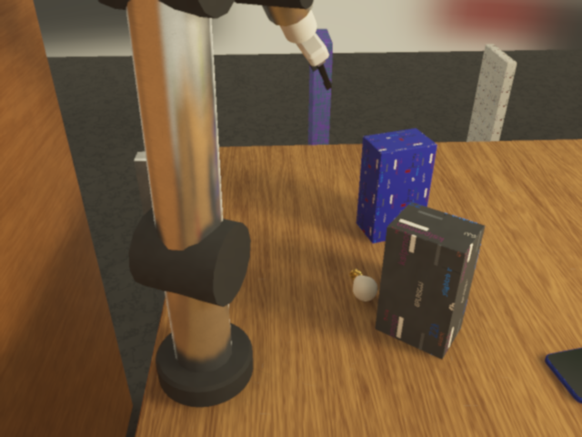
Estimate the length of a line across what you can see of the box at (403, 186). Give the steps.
True size ≈ 11.6 cm
Edge pixels: (359, 183), (429, 189)
Apparent size = √((429 - 359)² + (189 - 183)²) = 70 px
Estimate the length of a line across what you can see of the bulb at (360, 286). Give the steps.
True size ≈ 3.3 cm
Edge pixels: (355, 295), (367, 276)
Apparent size = √((367 - 355)² + (295 - 276)²) = 22 px
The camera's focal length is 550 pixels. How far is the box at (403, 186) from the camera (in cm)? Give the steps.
Depth = focal length · true size / apparent size = 550 · 11.6 / 70 = 91.1 cm
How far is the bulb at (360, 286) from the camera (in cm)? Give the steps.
Depth = focal length · true size / apparent size = 550 · 3.3 / 22 = 82.5 cm
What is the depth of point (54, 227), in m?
1.132
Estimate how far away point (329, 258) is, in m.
0.891
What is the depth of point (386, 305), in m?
0.722
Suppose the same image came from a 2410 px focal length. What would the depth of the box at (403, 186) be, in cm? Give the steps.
Depth = focal length · true size / apparent size = 2410 · 11.6 / 70 = 399.4 cm
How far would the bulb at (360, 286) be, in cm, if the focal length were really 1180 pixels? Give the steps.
Depth = focal length · true size / apparent size = 1180 · 3.3 / 22 = 177.0 cm
